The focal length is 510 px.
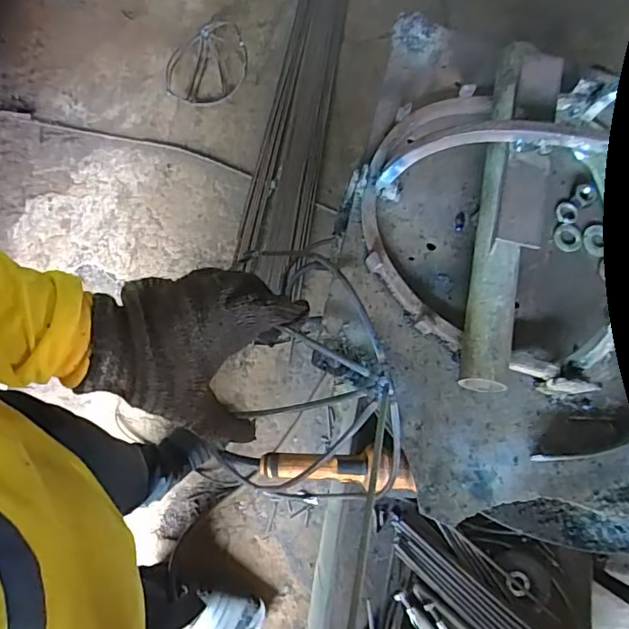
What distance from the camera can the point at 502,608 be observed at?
60.4cm

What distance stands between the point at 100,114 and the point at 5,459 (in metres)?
1.41

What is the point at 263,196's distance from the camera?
54.00 inches

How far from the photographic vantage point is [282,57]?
151.7 centimetres

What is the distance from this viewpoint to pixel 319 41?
1.54m

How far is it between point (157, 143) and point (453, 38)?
43.96 inches

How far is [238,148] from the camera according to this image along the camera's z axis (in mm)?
1425

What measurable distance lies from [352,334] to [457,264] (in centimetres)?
10.3

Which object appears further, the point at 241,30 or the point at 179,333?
the point at 241,30

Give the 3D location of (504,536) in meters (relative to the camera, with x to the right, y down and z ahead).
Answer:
(0.240, 0.280, 0.650)

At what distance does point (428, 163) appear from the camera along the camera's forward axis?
43.8 centimetres

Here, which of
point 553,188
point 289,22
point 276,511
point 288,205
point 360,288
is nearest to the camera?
point 360,288

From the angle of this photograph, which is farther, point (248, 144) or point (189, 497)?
point (248, 144)

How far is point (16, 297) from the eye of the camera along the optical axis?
32.5 cm

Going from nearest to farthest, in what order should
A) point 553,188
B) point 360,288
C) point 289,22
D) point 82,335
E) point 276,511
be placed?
point 82,335
point 360,288
point 553,188
point 276,511
point 289,22

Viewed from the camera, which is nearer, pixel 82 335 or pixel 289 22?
pixel 82 335

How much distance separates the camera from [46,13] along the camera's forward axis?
1525 millimetres

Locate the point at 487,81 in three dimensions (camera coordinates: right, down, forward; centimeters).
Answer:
(15.4, -20.7, 45.9)

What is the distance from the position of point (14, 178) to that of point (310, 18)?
0.96 meters

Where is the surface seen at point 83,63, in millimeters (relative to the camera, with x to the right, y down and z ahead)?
(-647, -703, 1443)

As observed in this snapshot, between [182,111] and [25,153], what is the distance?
433 millimetres

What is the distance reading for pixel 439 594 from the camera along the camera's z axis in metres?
0.61

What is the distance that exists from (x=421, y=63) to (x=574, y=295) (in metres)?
0.25
